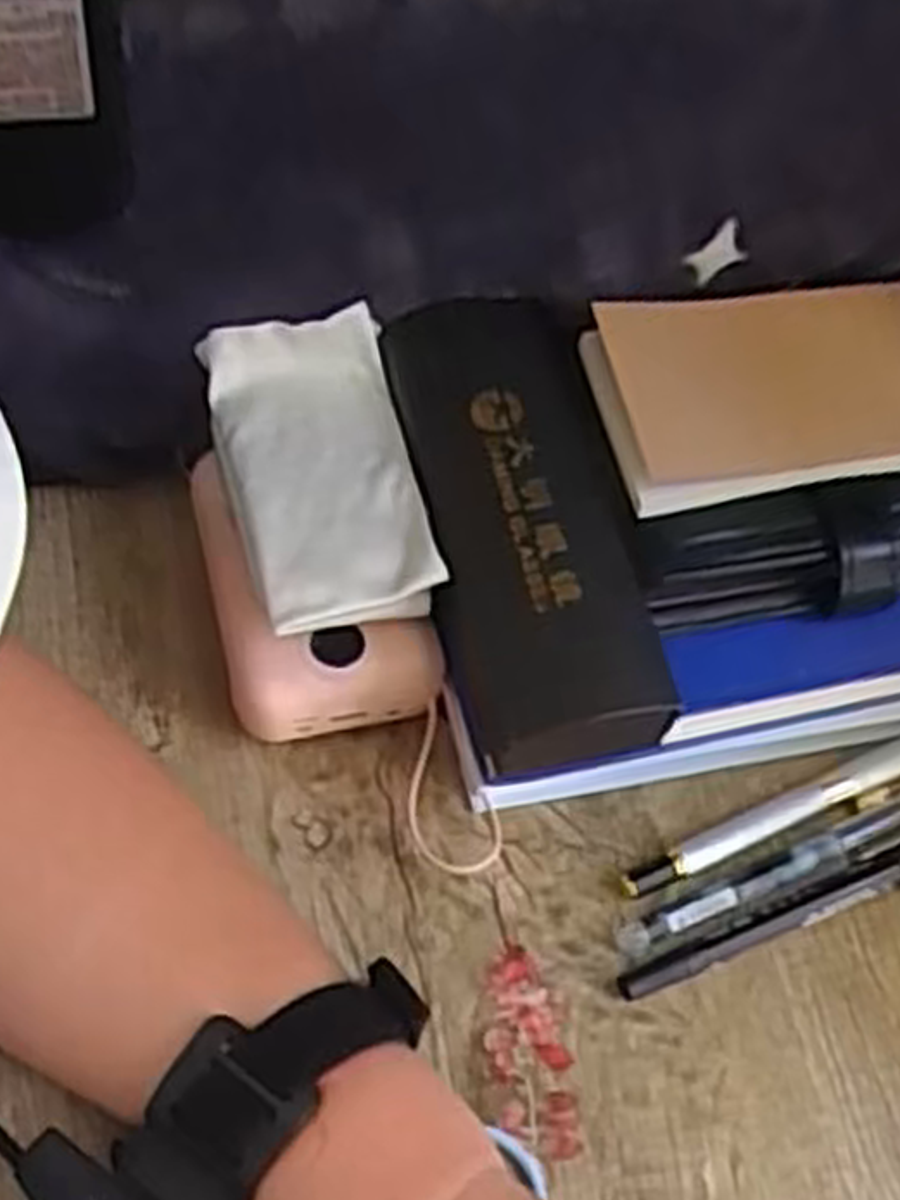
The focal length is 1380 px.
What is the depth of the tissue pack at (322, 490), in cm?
44.4
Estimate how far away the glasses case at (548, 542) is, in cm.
44.2
